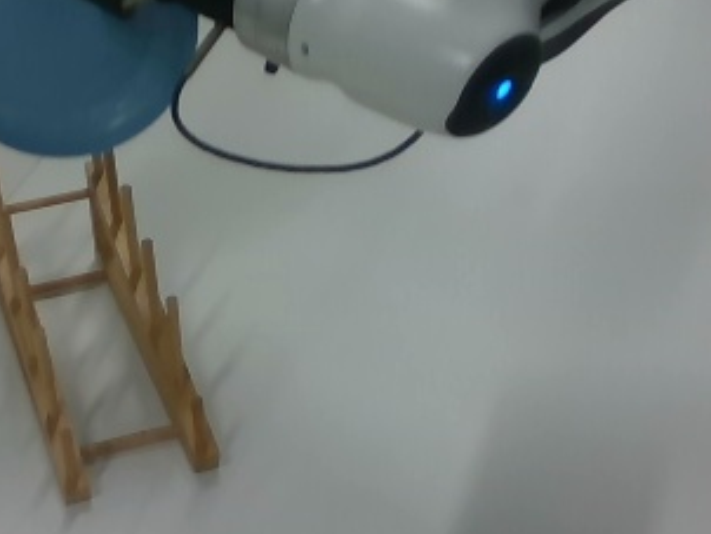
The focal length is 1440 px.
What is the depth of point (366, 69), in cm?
83.9
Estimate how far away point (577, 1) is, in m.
0.908
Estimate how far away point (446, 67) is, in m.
0.808
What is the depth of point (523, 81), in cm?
83.3
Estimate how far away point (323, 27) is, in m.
0.856
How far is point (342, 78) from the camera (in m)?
0.860
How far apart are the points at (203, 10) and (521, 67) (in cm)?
21.9
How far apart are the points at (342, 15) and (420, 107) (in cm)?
7.3
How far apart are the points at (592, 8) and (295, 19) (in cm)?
20.3
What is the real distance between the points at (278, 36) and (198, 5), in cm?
7.8
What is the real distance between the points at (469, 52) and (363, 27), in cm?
6.7
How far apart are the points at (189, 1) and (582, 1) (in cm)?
25.0
